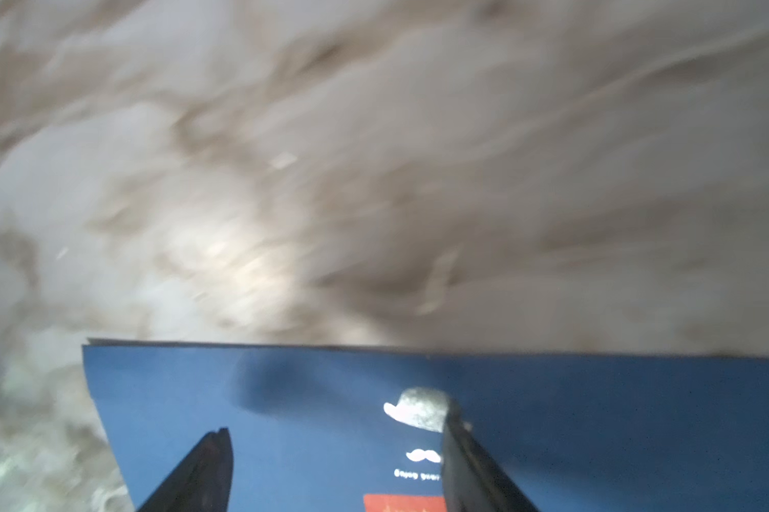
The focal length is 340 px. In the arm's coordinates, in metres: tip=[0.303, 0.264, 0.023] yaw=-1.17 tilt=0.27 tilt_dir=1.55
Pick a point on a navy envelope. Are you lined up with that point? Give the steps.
Navy envelope: at (669, 459)
Spot straight below the gripper: (341, 436)
Offset right in the image ~ 0.075 m
Offset up in the image ~ 0.014 m (measured in the arm's xy plane; from this camera angle, the point appears below the landing spot)
Image right, in the arm's axes = (cos(yaw), sin(yaw)) = (cos(-1.17), sin(-1.17)) = (0.390, -0.921)
Image up, in the arm's axes = (-sin(yaw), cos(yaw)) = (0.921, 0.390)
Move = offset right * image right + offset up * image up = 0.075 * (0.390, -0.921) + 0.014 * (0.921, 0.390) = (0.042, -0.064) m
New position = tip + move = (0.303, 0.264) + (0.042, -0.064) = (0.345, 0.200) m
Distance to move = sqrt(0.042**2 + (-0.064)**2) = 0.077 m
Lined up (within 0.02 m)? 0.077 >= 0.02, so no
